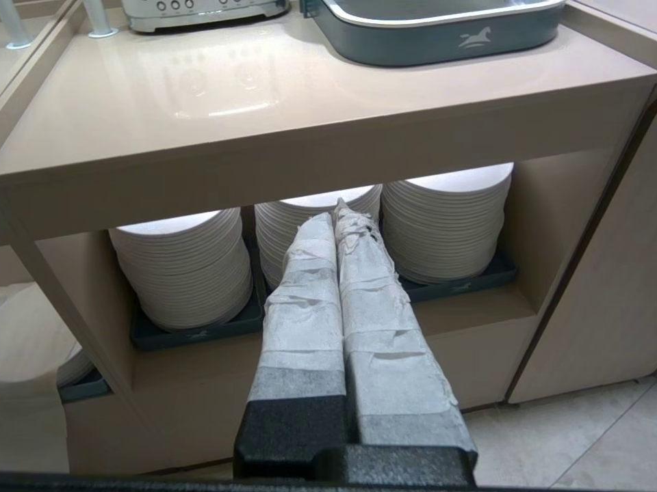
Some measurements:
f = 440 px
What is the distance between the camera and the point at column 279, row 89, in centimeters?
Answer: 57.5 centimeters
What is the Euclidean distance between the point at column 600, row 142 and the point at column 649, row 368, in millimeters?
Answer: 913 millimeters
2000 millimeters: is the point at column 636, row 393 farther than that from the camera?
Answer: no
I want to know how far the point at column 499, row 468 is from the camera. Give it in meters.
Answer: 1.067 meters
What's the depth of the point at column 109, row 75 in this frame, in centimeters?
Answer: 64.0 centimeters
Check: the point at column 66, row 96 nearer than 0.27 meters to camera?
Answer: no
